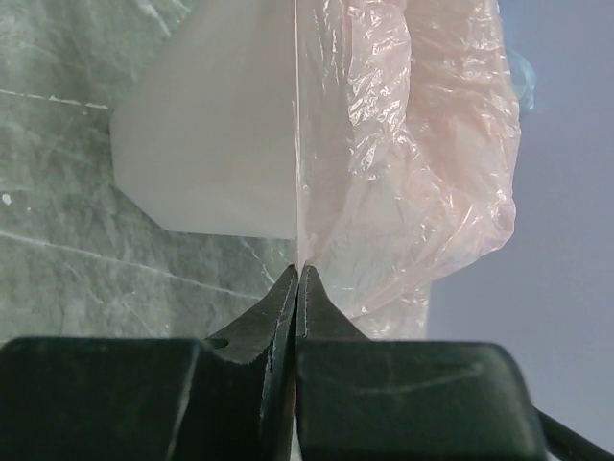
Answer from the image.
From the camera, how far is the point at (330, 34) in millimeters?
177
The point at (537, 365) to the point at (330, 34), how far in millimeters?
616
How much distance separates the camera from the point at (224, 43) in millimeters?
203
